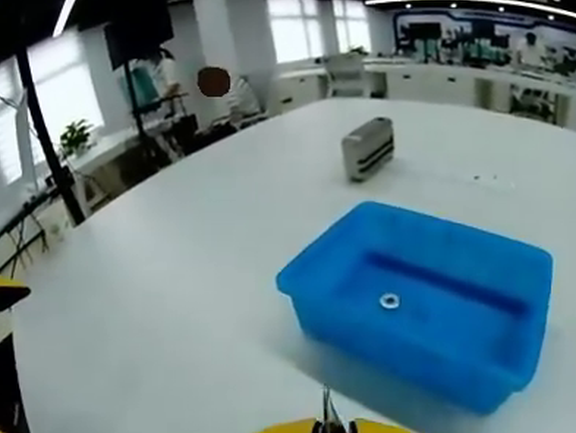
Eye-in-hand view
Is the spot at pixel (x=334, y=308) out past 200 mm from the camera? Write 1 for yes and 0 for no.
0
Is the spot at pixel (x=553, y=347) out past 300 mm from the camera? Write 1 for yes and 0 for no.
0
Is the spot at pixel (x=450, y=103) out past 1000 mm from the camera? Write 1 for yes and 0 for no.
1
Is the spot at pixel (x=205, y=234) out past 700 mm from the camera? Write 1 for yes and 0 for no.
0
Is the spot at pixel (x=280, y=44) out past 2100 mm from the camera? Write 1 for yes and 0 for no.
1
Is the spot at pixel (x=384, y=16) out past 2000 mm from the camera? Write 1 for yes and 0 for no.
1
